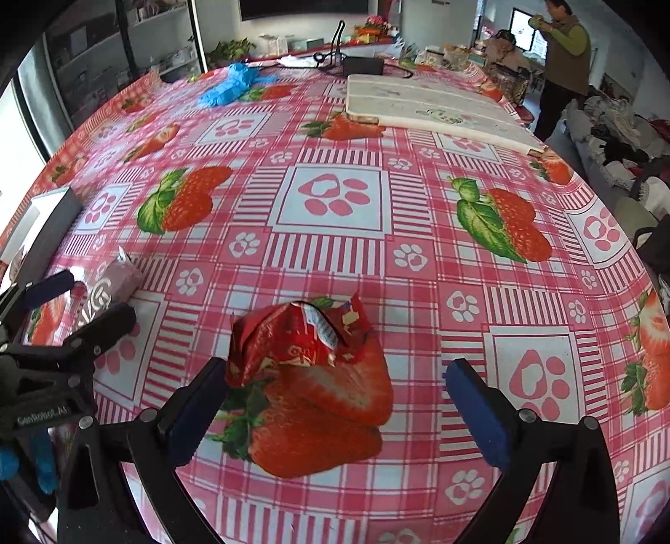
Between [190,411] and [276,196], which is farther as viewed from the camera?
[276,196]

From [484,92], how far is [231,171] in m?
0.509

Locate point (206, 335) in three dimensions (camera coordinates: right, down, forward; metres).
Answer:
(-0.066, 0.032, 0.120)

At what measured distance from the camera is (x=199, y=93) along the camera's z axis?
382mm

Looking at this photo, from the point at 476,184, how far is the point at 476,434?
19.0cm

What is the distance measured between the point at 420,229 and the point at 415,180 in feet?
0.172

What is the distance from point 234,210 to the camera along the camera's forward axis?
0.169 meters

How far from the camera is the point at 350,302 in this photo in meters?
0.124

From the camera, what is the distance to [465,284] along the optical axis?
0.446 ft

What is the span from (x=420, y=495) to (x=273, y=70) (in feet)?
2.081

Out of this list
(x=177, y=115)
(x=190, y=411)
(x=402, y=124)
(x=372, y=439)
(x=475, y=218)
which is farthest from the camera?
(x=177, y=115)

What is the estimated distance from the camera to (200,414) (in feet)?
0.238

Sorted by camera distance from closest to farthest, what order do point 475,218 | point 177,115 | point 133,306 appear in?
point 133,306 → point 475,218 → point 177,115

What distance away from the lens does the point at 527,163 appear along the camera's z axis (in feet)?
0.733

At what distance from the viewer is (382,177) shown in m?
0.186

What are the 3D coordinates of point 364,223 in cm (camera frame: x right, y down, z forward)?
(1.9, -3.0, 16.0)

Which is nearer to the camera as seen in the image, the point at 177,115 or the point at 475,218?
the point at 475,218

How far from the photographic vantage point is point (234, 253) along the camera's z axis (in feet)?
0.488

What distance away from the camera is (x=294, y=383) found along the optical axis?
0.357 feet

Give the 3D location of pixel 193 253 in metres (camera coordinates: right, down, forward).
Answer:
(-0.091, -0.013, 0.150)

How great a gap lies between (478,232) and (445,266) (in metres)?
0.044

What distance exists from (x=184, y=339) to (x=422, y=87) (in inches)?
17.22
